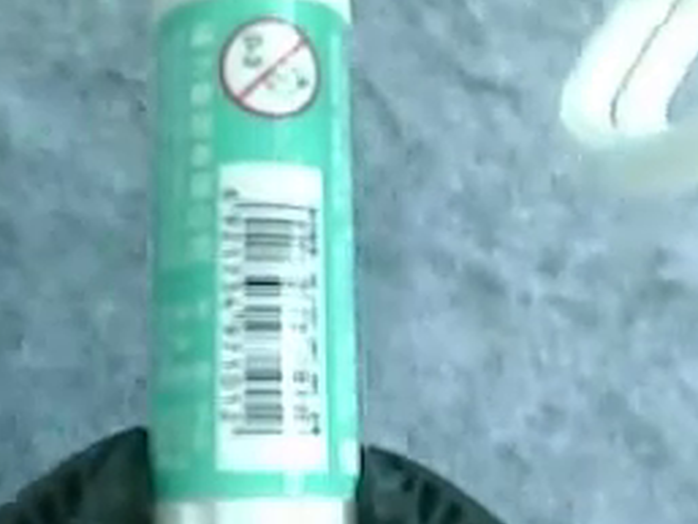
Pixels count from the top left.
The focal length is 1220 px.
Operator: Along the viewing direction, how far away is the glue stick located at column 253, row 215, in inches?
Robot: Estimated at 5 inches.
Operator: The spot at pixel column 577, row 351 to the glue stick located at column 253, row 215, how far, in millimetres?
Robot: Approximately 82 millimetres.
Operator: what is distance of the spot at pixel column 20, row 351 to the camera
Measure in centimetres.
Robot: Somewhere near 17 centimetres.
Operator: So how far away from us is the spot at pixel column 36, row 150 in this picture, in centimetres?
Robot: It's about 18 centimetres away.
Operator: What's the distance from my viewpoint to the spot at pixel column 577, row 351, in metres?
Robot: The depth is 0.19 metres.
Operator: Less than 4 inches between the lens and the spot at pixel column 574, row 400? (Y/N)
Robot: N
